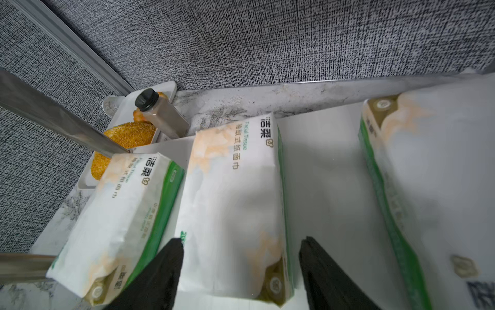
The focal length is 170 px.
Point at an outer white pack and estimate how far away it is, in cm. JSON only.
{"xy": [231, 221], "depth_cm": 12.4}
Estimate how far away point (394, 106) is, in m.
0.121
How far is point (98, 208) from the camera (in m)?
0.191
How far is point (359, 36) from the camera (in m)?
0.263
